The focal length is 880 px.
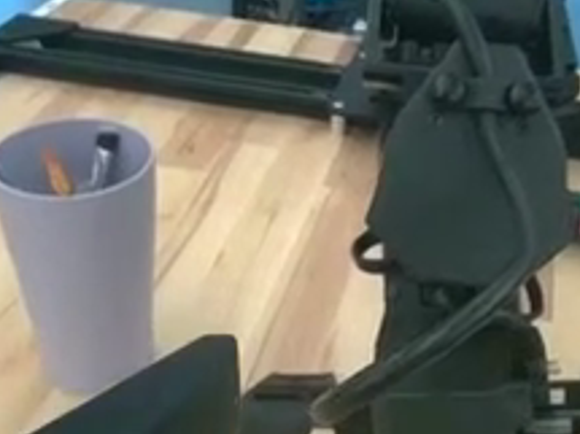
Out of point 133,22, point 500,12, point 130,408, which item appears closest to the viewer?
point 130,408

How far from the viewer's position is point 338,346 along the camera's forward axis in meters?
0.512

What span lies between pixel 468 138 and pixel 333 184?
393 mm

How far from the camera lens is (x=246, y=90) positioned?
76.1 centimetres

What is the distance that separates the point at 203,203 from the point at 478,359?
362 mm

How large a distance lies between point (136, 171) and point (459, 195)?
23.2 cm

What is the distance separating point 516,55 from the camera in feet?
0.927

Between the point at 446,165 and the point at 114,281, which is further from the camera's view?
the point at 114,281

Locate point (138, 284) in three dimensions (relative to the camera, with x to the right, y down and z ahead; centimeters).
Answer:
(-7.4, 3.4, 45.8)

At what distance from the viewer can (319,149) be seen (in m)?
0.707

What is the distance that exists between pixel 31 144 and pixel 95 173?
0.036 m

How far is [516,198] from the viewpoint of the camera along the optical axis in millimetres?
268

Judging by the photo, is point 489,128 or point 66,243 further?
point 66,243

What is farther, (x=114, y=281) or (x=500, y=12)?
(x=114, y=281)

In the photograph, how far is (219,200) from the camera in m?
0.643

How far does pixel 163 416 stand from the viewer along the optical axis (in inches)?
3.22

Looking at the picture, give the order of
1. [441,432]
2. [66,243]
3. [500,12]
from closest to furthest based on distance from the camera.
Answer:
[441,432]
[500,12]
[66,243]

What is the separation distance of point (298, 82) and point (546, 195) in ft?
1.738

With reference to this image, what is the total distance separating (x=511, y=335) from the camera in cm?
31.3

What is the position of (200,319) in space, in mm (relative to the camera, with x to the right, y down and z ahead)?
(-51, 61, 533)

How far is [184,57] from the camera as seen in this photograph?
2.663ft

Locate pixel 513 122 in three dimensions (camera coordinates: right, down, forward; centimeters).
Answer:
(7.1, -3.0, 27.1)

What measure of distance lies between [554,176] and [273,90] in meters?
0.509
